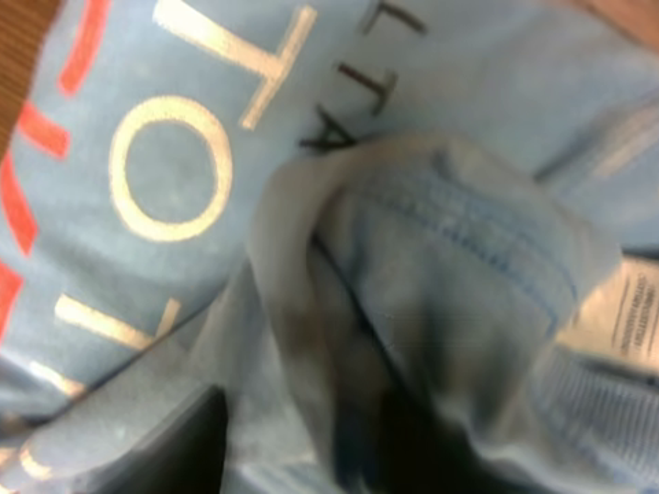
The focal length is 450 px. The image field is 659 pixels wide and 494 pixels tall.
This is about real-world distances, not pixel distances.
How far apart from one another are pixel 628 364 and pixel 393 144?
0.08m

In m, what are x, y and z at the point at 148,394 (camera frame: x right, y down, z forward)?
(-0.049, 0.040, 0.117)

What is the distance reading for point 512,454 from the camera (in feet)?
0.37

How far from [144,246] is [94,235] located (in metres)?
0.01

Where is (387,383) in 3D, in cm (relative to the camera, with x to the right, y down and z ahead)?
(1.3, 3.2, 10.4)

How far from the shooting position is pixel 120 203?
4.58 inches

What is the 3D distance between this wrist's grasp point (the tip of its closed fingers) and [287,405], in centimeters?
1.4

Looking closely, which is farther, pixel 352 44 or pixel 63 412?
pixel 63 412

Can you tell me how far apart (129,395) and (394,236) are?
0.273 feet

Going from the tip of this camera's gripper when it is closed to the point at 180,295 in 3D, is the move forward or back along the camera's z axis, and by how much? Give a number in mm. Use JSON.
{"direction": "forward", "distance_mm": 30}

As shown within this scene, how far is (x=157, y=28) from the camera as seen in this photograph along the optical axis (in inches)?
4.00

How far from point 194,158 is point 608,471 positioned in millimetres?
133

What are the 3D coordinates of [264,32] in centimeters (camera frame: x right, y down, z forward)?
(-1.5, -5.0, 10.3)

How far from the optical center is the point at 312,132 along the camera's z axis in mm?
112

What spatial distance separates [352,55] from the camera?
0.10 metres

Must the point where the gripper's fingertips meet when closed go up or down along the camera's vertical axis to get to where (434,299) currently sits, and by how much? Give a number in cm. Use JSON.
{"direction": "up", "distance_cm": 2.2}

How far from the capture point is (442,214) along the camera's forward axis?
103mm

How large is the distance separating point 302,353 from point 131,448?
58 mm

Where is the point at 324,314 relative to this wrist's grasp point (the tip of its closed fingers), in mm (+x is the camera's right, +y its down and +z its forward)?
(5, -18, 11)

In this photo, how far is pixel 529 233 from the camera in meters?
0.10

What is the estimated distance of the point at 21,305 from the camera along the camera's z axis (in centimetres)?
12.3

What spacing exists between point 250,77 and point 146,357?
3.21 inches

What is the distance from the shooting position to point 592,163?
10.8 cm
